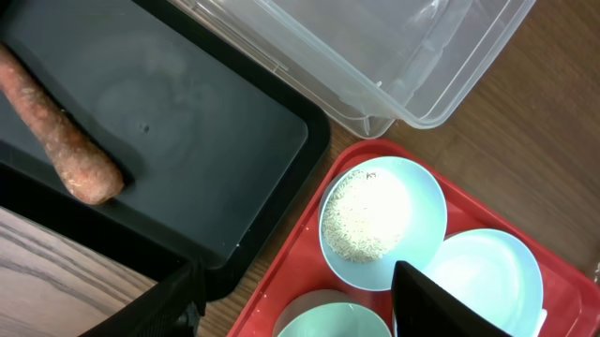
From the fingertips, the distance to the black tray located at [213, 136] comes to 7.8 in.
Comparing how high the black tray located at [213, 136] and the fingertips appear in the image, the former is higher.
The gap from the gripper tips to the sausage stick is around 8.0 in.
